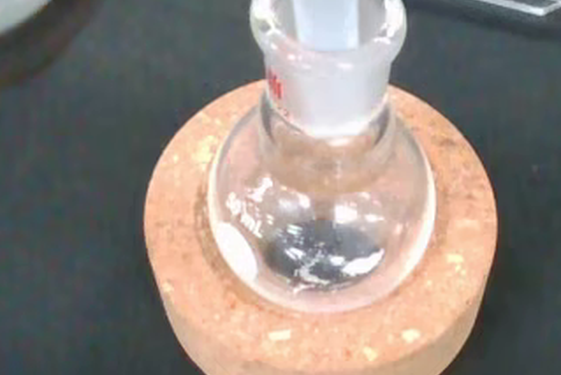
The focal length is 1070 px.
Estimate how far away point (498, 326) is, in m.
0.264
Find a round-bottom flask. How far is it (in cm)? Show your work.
Location: (319, 178)
Edge pixels: (225, 139), (414, 139)
Apparent span = 414 − 225 = 189 px
True span ≈ 3.9 cm
Depth = focal length × true span ÷ apparent span = 1070 × 3.9 ÷ 189 = 22.1 cm
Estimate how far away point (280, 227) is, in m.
0.221
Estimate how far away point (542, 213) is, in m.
0.279
